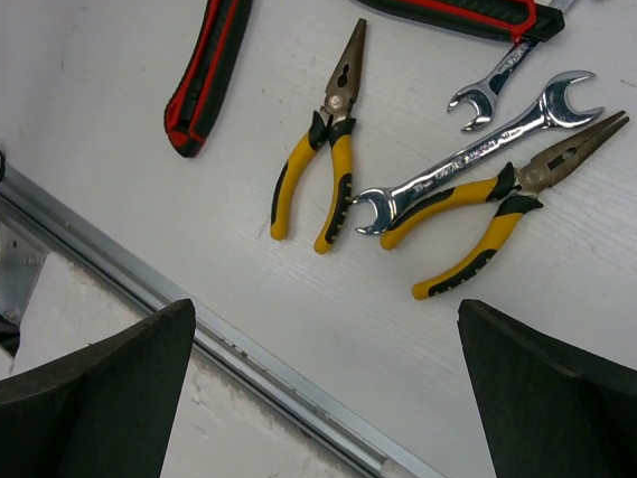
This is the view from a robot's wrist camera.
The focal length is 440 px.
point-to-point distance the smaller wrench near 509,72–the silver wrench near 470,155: 56 mm.
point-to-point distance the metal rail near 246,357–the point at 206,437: 73 mm.
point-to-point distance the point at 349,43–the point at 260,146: 98 mm.
